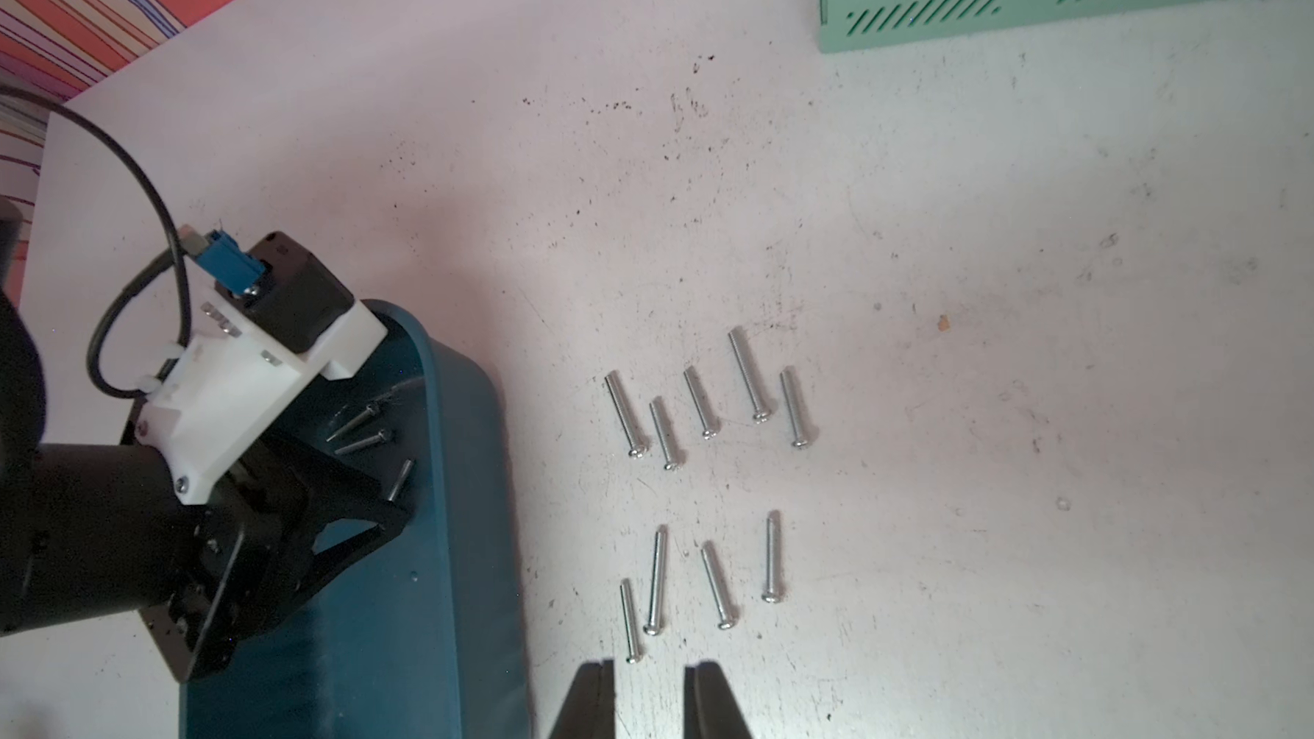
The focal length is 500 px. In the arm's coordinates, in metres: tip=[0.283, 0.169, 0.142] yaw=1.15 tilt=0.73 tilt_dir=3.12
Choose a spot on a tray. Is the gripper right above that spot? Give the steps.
Tray: pixel (342, 735)
Going straight down, the gripper lands at: (763, 595)
Gap right in the picture ≈ -0.238 m
Gap up in the picture ≈ -0.083 m
Picture right, in the arm's axes = (cos(yaw), sin(yaw)) = (cos(1.15), sin(1.15)) = (0.408, 0.913)
Picture up, in the arm's axes = (-sin(yaw), cos(yaw)) = (-0.913, 0.408)
Move = gap right × picture right + gap up × picture up = -0.238 × (0.408, 0.913) + (-0.083) × (-0.913, 0.408) = (-0.021, -0.251) m
New position = tip + move = (0.283, 0.169) + (-0.021, -0.251) = (0.262, -0.082) m
Distance to move = √((-0.021)² + (-0.251)²) = 0.252 m
Lined up (within 0.02 m)? 0.252 ≥ 0.02, so no
